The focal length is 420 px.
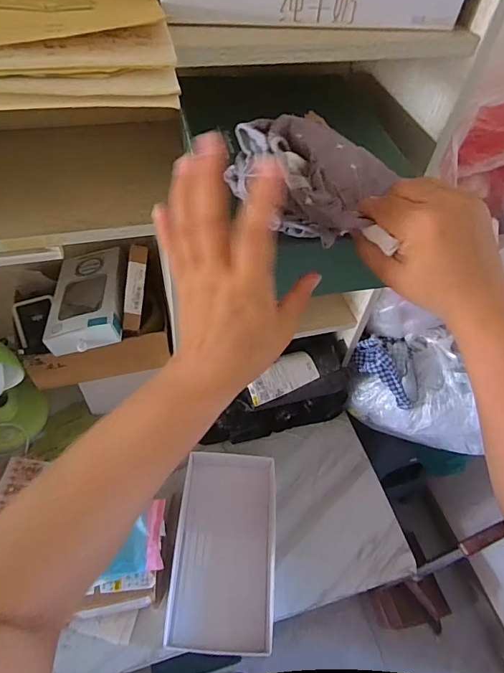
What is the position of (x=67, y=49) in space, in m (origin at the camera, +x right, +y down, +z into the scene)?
(-0.127, -0.196, 0.289)

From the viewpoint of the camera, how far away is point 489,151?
648 mm

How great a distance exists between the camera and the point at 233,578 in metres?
0.684

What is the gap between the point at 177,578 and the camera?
0.674 metres

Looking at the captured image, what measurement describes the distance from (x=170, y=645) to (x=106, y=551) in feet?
1.479

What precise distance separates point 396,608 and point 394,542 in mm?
624

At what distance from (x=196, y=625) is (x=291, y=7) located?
2.588ft

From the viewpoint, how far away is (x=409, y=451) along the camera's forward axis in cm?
108.0

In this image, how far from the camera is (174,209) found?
27.4 centimetres

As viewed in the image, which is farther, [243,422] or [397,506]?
[397,506]

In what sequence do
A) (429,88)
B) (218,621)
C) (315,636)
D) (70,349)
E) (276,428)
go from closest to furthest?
1. (429,88)
2. (70,349)
3. (218,621)
4. (276,428)
5. (315,636)

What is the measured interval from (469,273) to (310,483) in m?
0.588

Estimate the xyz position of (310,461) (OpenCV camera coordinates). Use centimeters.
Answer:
(11.1, 23.7, 80.2)

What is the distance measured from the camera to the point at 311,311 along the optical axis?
2.432ft

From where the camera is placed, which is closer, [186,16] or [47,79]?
[47,79]

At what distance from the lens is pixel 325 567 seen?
70.4cm

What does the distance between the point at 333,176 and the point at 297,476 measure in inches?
22.93

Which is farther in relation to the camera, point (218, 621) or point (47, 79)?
point (218, 621)

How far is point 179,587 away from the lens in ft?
2.195

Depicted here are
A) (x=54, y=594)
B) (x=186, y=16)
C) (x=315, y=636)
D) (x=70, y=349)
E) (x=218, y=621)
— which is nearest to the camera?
(x=54, y=594)

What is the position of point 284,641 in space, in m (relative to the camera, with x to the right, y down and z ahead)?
(0.089, 0.843, 1.168)

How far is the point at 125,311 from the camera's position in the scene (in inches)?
24.05

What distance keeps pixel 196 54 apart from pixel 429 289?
10.45 inches
